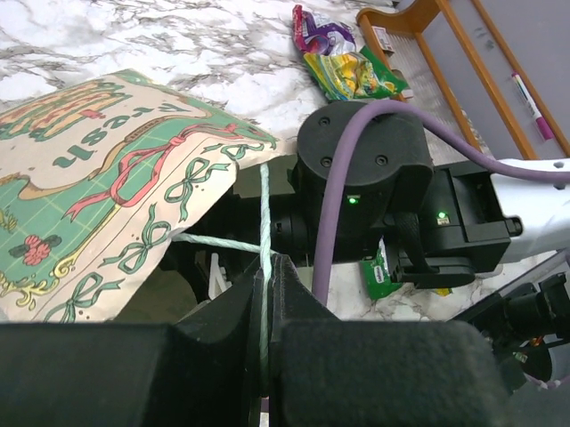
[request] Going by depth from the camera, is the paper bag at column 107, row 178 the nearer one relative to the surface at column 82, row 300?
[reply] no
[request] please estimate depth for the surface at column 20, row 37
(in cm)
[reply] It's roughly 43 cm from the lens.
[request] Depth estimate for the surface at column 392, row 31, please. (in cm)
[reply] Depth: 80 cm.
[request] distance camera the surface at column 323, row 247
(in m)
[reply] Close to 0.14 m.
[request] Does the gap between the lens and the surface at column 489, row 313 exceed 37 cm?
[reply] yes
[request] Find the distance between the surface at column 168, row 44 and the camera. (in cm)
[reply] 52 cm.
